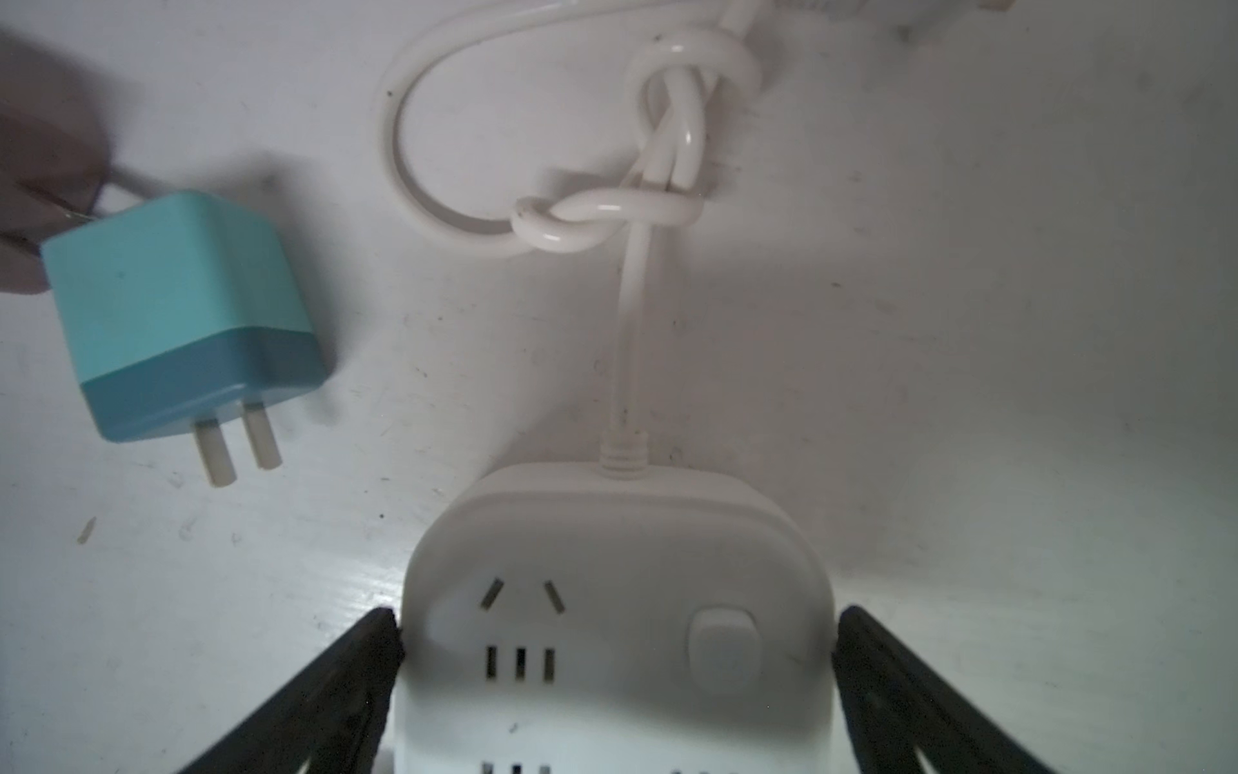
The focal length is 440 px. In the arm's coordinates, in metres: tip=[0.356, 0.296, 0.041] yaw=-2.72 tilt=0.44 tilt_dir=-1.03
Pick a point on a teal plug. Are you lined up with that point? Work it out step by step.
Teal plug: pixel (181, 315)
Going straight down, the gripper lands at: (612, 628)
Gap right in the picture ≈ -0.094 m
Gap up in the picture ≈ 0.063 m
Picture right, in the arm's axes = (cos(yaw), sin(yaw)) = (cos(-2.72), sin(-2.72)) = (-0.912, -0.409)
Picture up, in the arm's axes = (-sin(yaw), cos(yaw)) = (0.409, -0.912)
Move = gap right · picture right + gap up · picture up = -0.094 · (-0.912, -0.409) + 0.063 · (0.409, -0.912) = (0.111, -0.019) m
Target = tip + move = (0.356, 0.296) + (0.111, -0.019) = (0.467, 0.277) m
Distance to move = √(0.111² + (-0.019)²) = 0.113 m
Lined up (within 0.02 m)? 0.113 ≥ 0.02, so no
